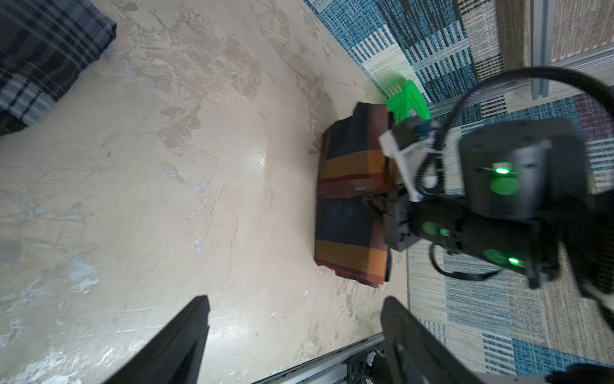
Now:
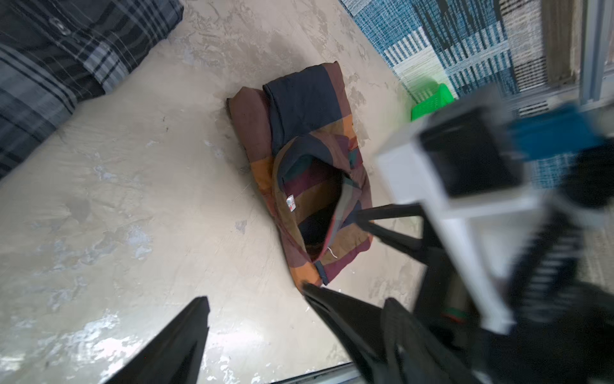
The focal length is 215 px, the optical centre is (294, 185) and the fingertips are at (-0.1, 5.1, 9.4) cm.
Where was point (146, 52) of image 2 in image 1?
[74, 77]
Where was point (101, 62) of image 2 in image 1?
[16, 96]
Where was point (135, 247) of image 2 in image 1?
[79, 281]
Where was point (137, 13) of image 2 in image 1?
[56, 39]
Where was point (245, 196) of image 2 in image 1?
[201, 213]
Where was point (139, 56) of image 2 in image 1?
[66, 83]
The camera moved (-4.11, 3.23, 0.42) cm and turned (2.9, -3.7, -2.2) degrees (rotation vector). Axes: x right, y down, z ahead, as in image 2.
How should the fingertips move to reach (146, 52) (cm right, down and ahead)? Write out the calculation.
Match in image 1: (74, 77)
Lens distortion: small
With the camera's turn undone = (74, 77) rotated by (-2.9, 3.7, 2.2) degrees = (109, 89)
Parallax in x = 109 − 146 = -37 px
Pixels from centre = 109 − 294 = -185 px
Depth = (focal length × move right − pixels from centre × move ahead) / parallax = (215 × (-4.11) − (-185) × 0.42) / (-37) = (-883.65 − (-77.7)) / (-37) = -805.95 / (-37) = 21.8 cm
Right of the camera ≈ -15.0 cm
Down from the camera ≈ -12.7 cm
From the fingertips = (right, down, depth) − fingertips = (-15.0, -12.7, 21.8) − (-0.1, 5.1, 9.4) = (-14.9, -17.8, 12.4) cm
Is that point where the fingertips would close? no
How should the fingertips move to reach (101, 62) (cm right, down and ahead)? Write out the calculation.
Match in image 1: (16, 96)
Lens distortion: small
With the camera's turn undone = (16, 96) rotated by (-2.9, 3.7, 2.2) degrees = (58, 105)
Parallax in x = 58 − 101 = -43 px
Pixels from centre = 58 − 294 = -236 px
Depth = (focal length × move right − pixels from centre × move ahead) / parallax = (215 × (-4.11) − (-236) × 0.42) / (-43) = (-883.65 − (-99.12)) / (-43) = -784.53 / (-43) = 18.2 cm
Right of the camera ≈ -16.4 cm
Down from the camera ≈ -9.8 cm
From the fingertips = (right, down, depth) − fingertips = (-16.4, -9.8, 18.2) − (-0.1, 5.1, 9.4) = (-16.3, -14.9, 8.8) cm
Is that point where the fingertips would close? no
